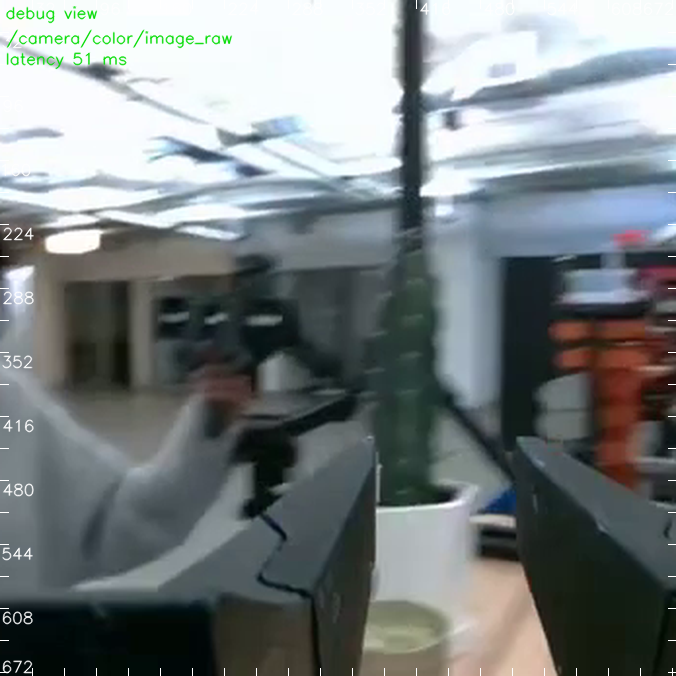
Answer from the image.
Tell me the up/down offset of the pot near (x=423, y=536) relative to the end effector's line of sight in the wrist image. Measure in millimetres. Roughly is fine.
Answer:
Down: 272 millimeters
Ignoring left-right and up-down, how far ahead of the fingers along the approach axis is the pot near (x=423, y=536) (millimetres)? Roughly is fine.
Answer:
348 millimeters
